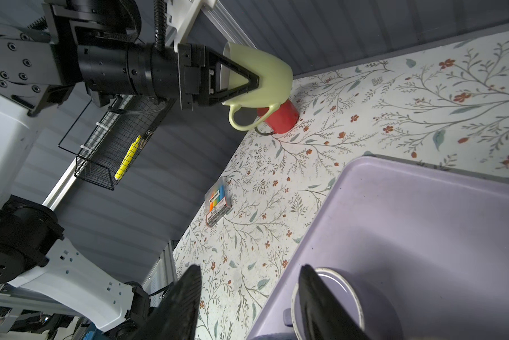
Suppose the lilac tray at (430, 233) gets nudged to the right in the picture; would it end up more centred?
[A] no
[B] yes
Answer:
A
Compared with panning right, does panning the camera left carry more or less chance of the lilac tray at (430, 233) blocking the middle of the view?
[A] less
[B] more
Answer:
A
